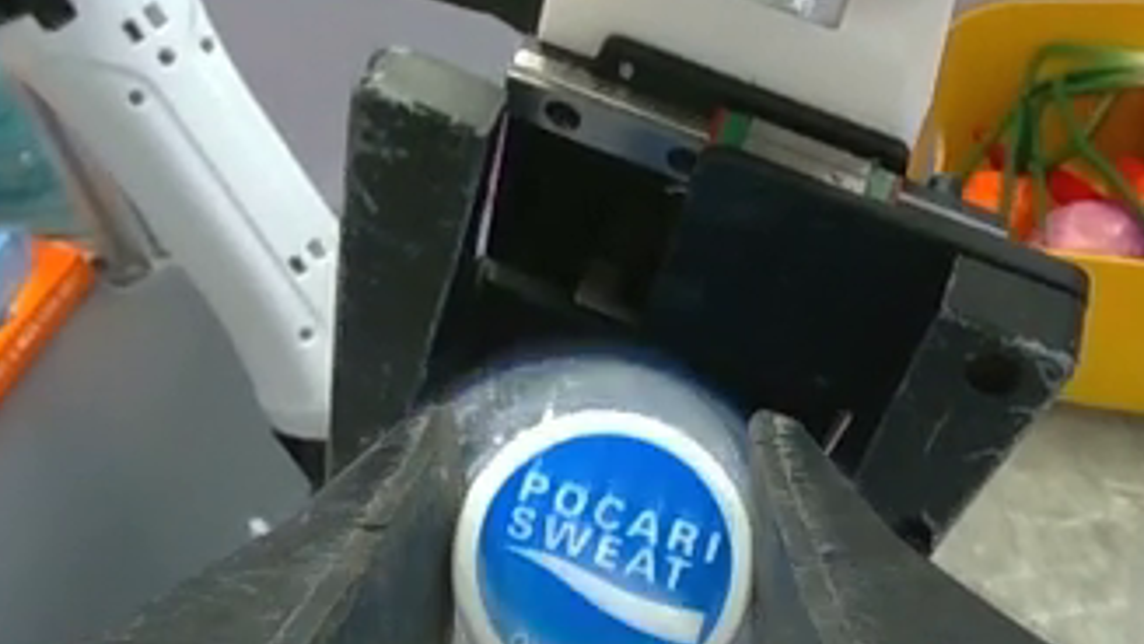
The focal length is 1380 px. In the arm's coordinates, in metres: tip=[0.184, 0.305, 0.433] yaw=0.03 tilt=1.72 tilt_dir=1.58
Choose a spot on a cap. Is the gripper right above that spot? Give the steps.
Cap: pixel (596, 537)
Going straight down, the gripper lands at: (602, 446)
Gap right in the image ≈ 0.001 m
Gap up in the image ≈ -0.016 m
Image right, in the arm's axes = (cos(yaw), sin(yaw)) = (cos(0.03), sin(0.03)) = (1.000, 0.030)
Image up, in the arm's axes = (-sin(yaw), cos(yaw)) = (-0.030, 1.000)
Move = gap right × image right + gap up × image up = 0.001 × (1.000, 0.030) + (-0.016) × (-0.030, 1.000) = (0.001, -0.016) m
New position = tip + move = (0.184, 0.305) + (0.001, -0.016) = (0.185, 0.289) m
Distance to move = √(0.001² + (-0.016)²) = 0.016 m
Lined up (within 0.02 m)? 0.016 < 0.02, so yes
